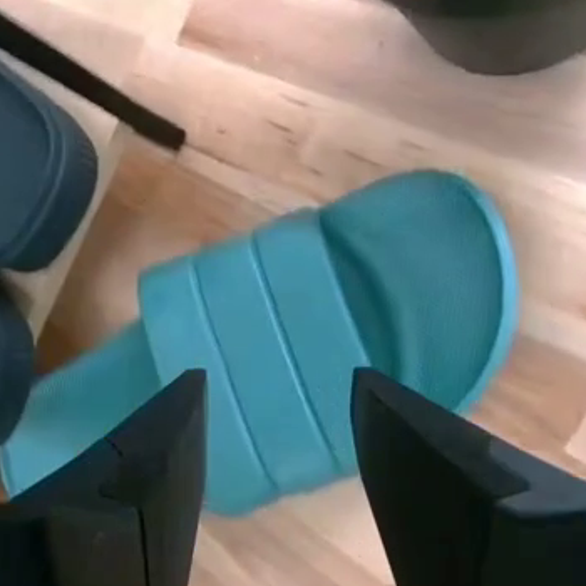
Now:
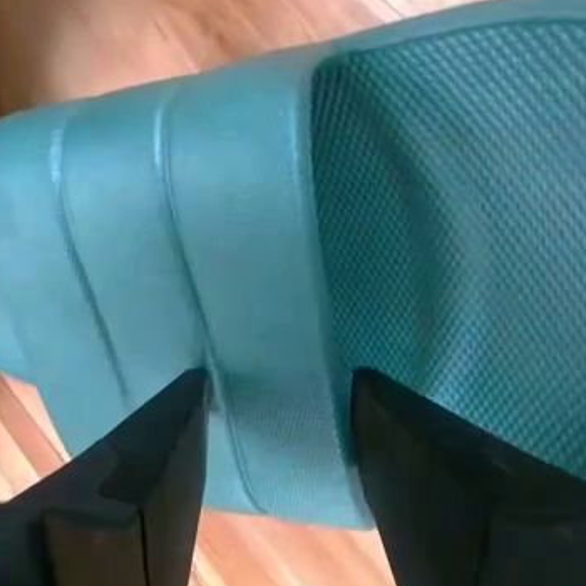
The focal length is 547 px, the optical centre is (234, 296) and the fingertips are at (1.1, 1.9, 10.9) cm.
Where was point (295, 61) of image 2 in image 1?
[306, 214]
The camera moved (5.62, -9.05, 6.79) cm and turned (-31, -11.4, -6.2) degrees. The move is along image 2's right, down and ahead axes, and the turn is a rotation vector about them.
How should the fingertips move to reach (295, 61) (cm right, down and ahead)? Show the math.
Same point in image 1: (306, 214)
Lens distortion: small
With the camera's turn undone = (306, 214) rotated by (31, 11.4, 6.2) degrees = (494, -153)
Disparity in y = -153 - 61 = -214 px
Pixels from centre = -153 - 296 = -449 px
Depth = (focal length × move down - pixels from centre × move ahead) / disparity = (547 × (-9.05) - (-449) × 6.79) / (-214) = (-4950.35 - (-3048.71)) / (-214) = -1901.64 / (-214) = 8.9 cm
Right of the camera = (x - centre x) × depth / focal length = (295 - 234) × 8.9 / 547 = 1.0 cm
Down from the camera = (y - centre y) × depth / focal length = (61 - 296) × 8.9 / 547 = -3.8 cm
From the fingertips = (right, down, depth) - fingertips = (1.0, -3.8, 8.9) - (1.1, 1.9, 10.9) = (-0.1, -5.7, -2.0) cm
Would closing now pinch that exact spot? no
